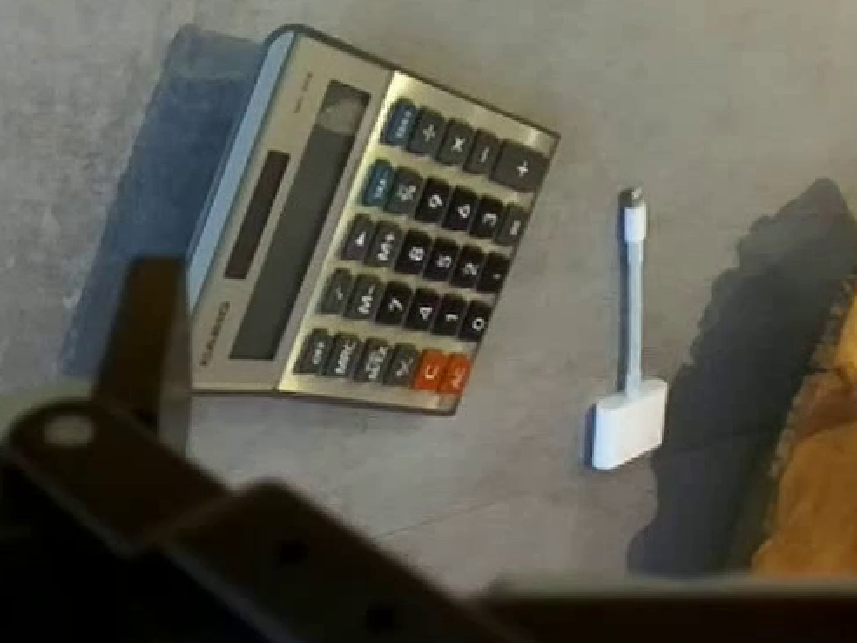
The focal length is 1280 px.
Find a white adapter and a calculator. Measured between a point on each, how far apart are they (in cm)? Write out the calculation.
White adapter: pixel (634, 408), depth: about 50.5 cm
Calculator: pixel (371, 204), depth: about 37.5 cm
Difference in the image plane: about 14.1 cm
Depth difference = 50.5 - 37.5 = 13.0 cm
Total distance = sqrt(difference in the image plane^2 + depth difference^2) = sqrt(14.1^2 + 13.0^2) = 19.2 cm
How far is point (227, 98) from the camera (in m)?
0.353
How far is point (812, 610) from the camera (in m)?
0.094
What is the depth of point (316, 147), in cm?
34.9
